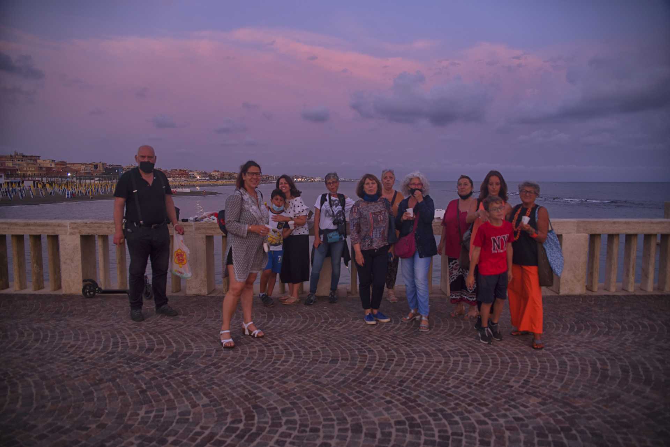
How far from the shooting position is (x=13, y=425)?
123 inches

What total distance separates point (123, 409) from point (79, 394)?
20.7 inches

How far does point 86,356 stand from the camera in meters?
4.43

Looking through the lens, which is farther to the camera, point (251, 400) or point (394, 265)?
point (394, 265)

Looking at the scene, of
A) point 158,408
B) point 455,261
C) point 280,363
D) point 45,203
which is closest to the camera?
point 158,408

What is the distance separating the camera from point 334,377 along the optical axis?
3984mm

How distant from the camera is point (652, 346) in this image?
15.4ft

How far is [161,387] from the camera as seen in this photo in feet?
12.4

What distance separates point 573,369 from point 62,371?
487cm

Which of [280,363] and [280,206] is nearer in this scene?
[280,363]

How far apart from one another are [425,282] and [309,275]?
2085 millimetres

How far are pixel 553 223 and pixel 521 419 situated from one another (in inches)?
177

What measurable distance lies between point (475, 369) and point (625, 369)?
1414 mm

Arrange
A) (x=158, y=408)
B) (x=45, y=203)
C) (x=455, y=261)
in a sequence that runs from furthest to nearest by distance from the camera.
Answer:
(x=45, y=203) → (x=455, y=261) → (x=158, y=408)

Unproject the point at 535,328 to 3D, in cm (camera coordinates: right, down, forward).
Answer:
(219, 116, 470)

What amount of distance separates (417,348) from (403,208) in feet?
5.75

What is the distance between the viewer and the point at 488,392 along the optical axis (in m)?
3.69

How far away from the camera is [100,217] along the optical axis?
39.3 metres

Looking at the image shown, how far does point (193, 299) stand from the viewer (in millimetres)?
6812

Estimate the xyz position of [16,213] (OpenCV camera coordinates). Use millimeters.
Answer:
(-35862, -1161, 48406)

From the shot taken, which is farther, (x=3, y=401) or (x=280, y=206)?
(x=280, y=206)

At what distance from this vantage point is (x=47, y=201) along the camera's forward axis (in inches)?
3024

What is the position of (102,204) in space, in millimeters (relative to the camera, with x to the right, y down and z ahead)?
(-36883, -3020, 68188)
